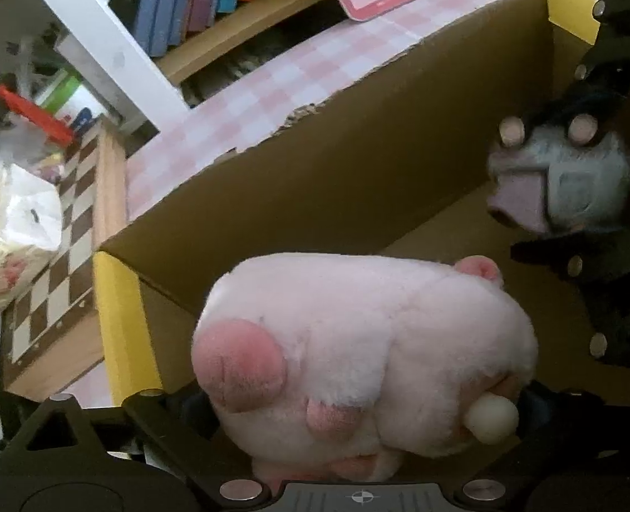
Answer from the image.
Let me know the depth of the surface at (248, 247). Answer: Roughly 0.186 metres.
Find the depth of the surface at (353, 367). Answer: About 0.094 metres from the camera.
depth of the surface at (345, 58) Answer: It's roughly 0.360 metres from the lens.
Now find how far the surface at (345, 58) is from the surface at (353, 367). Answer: ~0.341 metres
